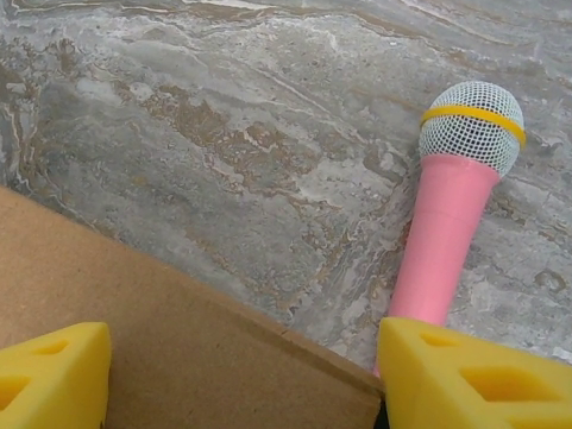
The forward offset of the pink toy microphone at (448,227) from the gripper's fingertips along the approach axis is 12.3 centimetres.
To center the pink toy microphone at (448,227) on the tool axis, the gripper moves 10.2 centimetres right and 5.1 centimetres down.
